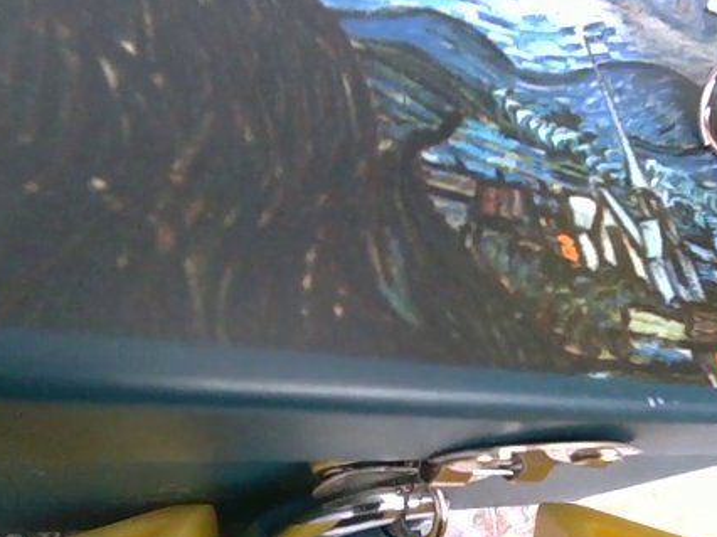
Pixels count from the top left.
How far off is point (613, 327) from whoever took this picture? About 2.6 inches
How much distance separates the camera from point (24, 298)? About 1.6 inches
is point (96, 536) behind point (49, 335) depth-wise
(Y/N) Y
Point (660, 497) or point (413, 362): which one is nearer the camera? Point (413, 362)
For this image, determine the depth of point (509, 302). About 2.4 inches
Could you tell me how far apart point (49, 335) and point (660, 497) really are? About 6.4 inches
